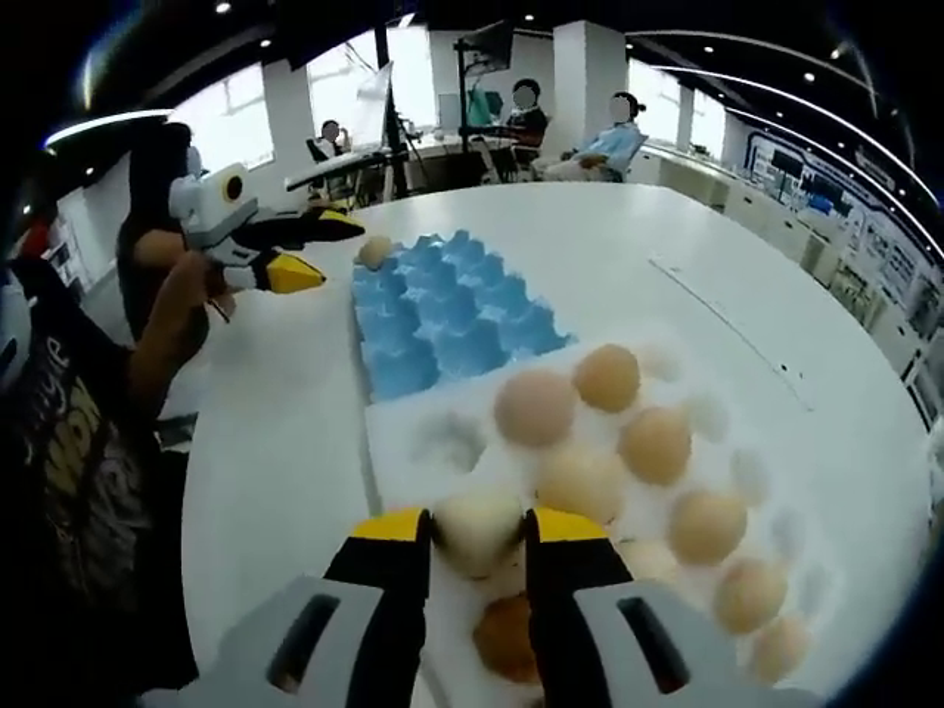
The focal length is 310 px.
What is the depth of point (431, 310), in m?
0.244
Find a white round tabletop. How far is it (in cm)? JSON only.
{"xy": [280, 428], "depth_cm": 20.1}
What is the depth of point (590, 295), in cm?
30.6
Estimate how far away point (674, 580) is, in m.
0.090
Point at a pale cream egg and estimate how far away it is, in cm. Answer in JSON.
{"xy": [475, 533], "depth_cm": 9.8}
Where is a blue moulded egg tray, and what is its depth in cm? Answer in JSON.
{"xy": [443, 317], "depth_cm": 24.2}
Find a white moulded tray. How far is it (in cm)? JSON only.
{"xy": [418, 480], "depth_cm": 14.4}
